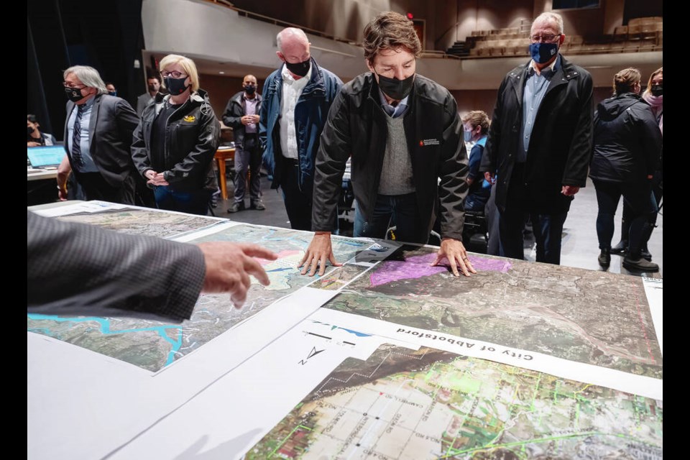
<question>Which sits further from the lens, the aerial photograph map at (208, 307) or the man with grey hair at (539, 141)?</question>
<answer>the man with grey hair</answer>
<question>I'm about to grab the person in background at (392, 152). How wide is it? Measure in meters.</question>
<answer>0.54m</answer>
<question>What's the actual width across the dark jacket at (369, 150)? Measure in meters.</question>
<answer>0.57m</answer>
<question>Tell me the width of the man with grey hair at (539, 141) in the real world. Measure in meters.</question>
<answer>0.51m</answer>
